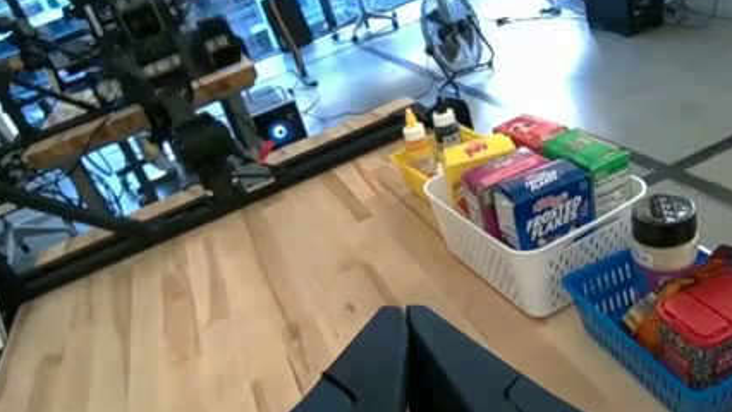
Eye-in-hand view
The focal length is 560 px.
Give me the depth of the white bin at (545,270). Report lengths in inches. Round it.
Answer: Looks like 19 in.
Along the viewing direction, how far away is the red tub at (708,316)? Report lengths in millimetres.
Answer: Somewhere near 361 mm.
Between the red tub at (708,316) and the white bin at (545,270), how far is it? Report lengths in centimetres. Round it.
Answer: Best guess: 14 cm.
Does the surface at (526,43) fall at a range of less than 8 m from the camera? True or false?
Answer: true
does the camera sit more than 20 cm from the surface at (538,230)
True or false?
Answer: true
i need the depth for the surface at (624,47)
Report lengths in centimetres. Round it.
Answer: Approximately 329 cm.
